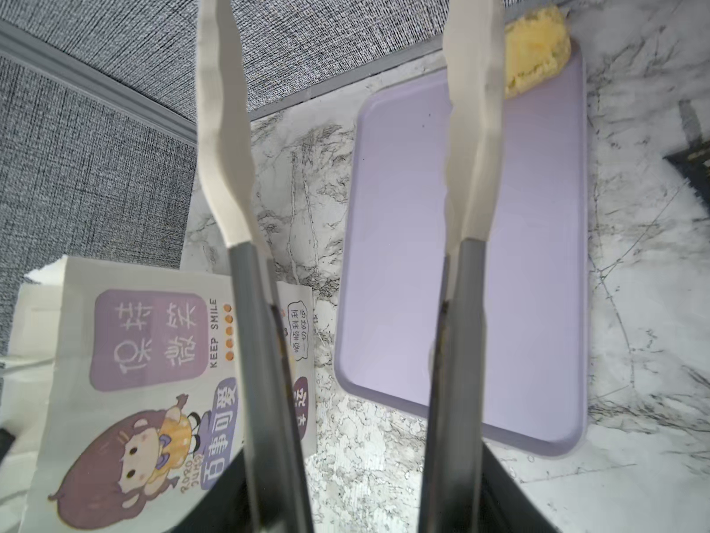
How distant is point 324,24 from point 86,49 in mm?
454

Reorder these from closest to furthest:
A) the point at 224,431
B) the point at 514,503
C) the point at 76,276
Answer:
the point at 514,503, the point at 76,276, the point at 224,431

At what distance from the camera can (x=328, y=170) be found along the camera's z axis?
0.464 m

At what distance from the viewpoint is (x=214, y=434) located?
0.301 meters

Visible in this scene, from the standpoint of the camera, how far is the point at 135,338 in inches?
10.02

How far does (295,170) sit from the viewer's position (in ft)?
1.670

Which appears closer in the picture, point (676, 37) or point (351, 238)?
point (676, 37)

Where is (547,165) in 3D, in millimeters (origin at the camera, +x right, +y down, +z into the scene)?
(193, -95, 287)

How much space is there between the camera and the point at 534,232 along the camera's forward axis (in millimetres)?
287

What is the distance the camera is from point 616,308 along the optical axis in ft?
0.814

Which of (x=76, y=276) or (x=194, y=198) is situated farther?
(x=194, y=198)

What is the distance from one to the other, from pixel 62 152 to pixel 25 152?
49 mm

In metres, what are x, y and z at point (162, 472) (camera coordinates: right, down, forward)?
(-0.163, 0.164, 0.266)

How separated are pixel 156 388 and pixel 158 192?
23.93 inches

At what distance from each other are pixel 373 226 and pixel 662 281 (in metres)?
0.287

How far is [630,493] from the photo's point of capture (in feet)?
0.761

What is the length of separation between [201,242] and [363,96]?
0.445 m

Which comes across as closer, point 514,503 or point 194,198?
point 514,503

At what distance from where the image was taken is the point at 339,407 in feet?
1.309

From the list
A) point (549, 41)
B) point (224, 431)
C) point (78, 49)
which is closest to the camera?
point (549, 41)

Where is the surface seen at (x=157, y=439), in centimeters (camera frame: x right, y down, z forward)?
(-16.5, 13.6, 26.2)

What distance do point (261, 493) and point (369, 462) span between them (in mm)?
346

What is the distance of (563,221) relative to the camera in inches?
10.81
